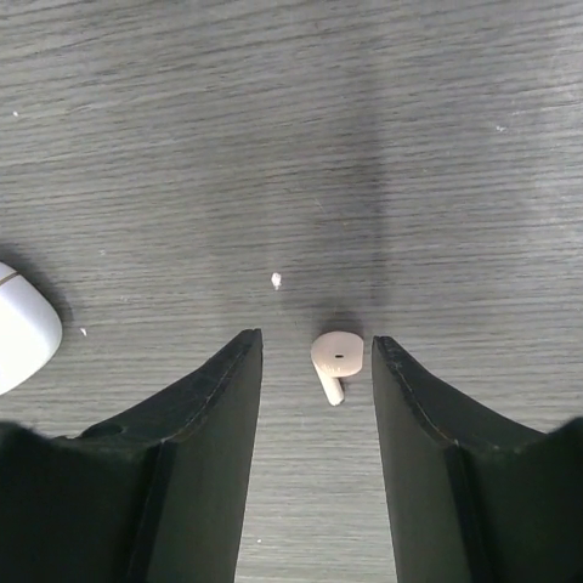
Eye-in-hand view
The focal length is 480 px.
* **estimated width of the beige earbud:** 0.015 meters
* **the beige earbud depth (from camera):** 0.155 meters
